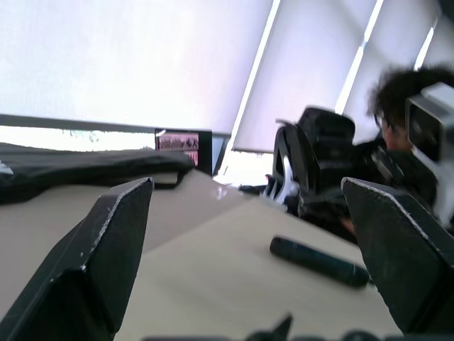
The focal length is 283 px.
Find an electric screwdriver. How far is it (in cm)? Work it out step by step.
Pixel: (319, 261)
Endpoints: (316, 271), (323, 252)
Size in pixels = √((323 - 316)² + (271 - 252)²) = 20 px
Real size ≈ 3.5 cm
Depth = focal length · real size / size in pixels = 283 · 3.5 / 20 = 49.5 cm
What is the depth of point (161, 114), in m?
1.02
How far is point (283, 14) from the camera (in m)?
1.25
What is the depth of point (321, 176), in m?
0.22
